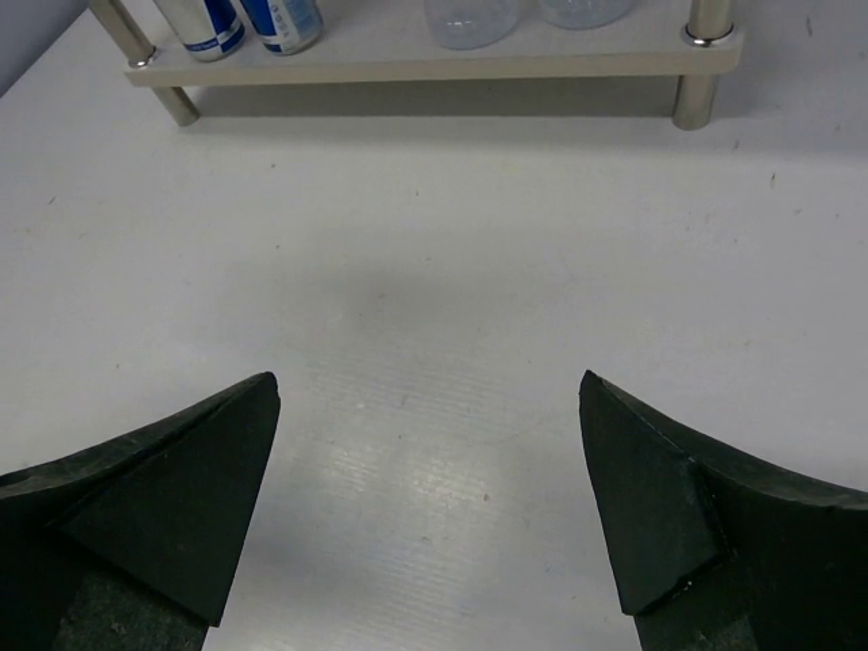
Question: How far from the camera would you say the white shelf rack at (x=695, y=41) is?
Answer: 32.4 centimeters.

